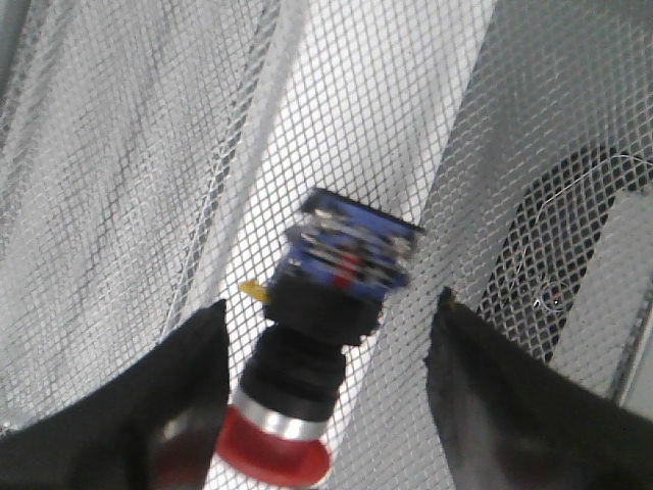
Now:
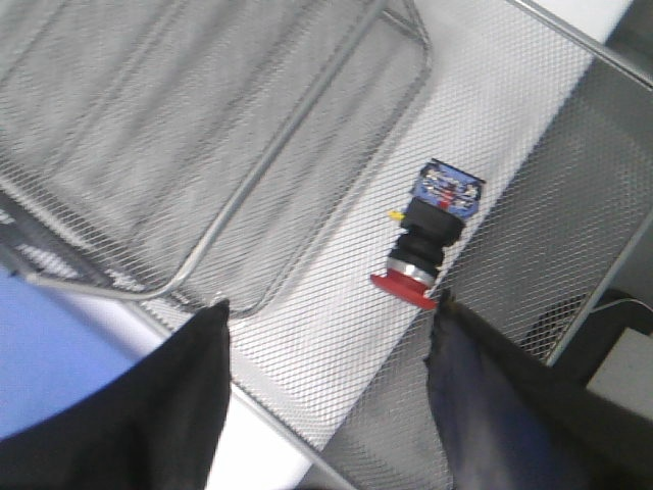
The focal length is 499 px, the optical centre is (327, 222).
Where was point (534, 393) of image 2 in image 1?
on the gripper
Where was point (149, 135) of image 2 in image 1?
out of view
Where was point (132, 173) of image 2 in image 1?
out of view
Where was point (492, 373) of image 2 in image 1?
on the gripper
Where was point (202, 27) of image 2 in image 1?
out of view
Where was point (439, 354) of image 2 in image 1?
on the gripper
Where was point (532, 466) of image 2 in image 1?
on the gripper
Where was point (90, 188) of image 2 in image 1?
out of view
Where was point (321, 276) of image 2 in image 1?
hidden
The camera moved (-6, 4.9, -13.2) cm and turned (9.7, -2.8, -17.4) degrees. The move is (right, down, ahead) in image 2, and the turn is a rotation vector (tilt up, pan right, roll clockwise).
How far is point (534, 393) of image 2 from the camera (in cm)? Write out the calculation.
Same point in image 1: it moves with the camera, so can't triangulate
Estimated depth: about 7.7 cm
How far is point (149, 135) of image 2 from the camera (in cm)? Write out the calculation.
Same point in image 1: out of view, so can't triangulate
Estimated depth: about 39.3 cm
